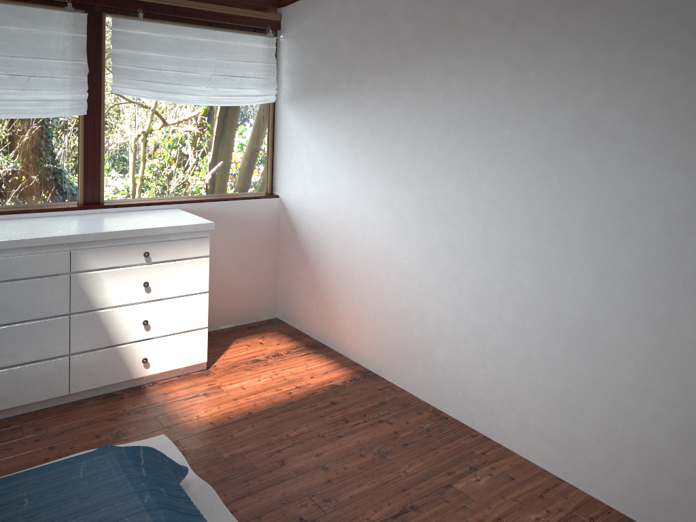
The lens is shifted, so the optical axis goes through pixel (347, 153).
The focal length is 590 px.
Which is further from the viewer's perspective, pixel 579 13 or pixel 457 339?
pixel 457 339

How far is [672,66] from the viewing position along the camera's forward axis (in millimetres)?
2170

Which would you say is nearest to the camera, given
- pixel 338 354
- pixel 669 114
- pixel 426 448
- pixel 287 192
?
pixel 669 114

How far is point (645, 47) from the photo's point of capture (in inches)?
88.5

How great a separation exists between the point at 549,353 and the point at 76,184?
2843 mm

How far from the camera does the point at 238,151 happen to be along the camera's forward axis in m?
4.30

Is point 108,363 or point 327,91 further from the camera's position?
point 327,91

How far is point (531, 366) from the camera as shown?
8.74 ft

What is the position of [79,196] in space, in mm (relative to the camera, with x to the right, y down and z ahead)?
(-1656, 263, 3654)

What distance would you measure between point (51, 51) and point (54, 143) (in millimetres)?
540

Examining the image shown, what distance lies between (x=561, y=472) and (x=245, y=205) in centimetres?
255

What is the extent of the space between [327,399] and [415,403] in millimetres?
475

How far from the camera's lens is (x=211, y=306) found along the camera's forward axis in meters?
4.12

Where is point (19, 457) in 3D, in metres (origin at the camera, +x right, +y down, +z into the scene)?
(-1.42, 1.32, 2.56)

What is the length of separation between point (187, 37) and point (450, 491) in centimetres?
301

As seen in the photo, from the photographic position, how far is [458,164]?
3003 millimetres

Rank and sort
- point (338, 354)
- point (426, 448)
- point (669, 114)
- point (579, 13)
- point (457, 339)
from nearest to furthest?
point (669, 114) < point (579, 13) < point (426, 448) < point (457, 339) < point (338, 354)

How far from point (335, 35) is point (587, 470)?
271 centimetres

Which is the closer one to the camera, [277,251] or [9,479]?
[9,479]

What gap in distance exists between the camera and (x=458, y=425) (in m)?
2.96

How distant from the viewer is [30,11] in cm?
336

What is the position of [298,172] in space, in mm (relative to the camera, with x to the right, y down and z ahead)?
(-348, 139, 4194)

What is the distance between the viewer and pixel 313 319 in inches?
160
